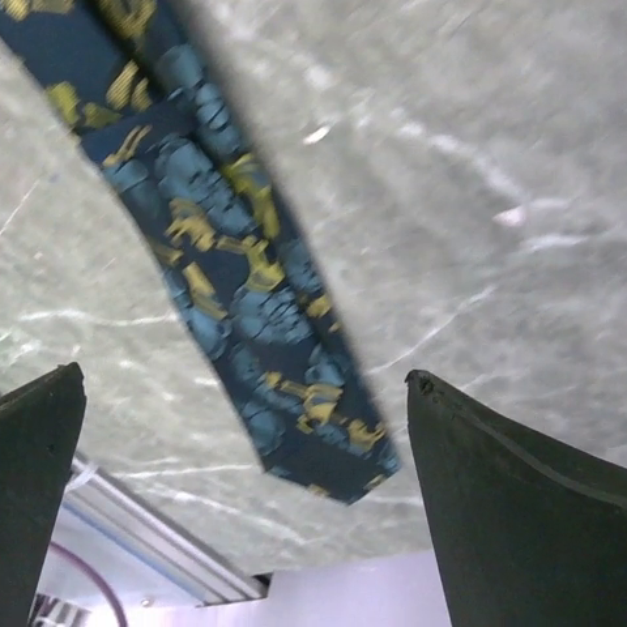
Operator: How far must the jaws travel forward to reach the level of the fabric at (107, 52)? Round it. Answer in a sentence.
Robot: The axial distance from the jaws to the fabric at (107, 52) is 0.10 m.
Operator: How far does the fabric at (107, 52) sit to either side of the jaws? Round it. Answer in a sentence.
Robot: Seen from the wrist camera, the fabric at (107, 52) is offset from the fingertips by 0.04 m to the left.
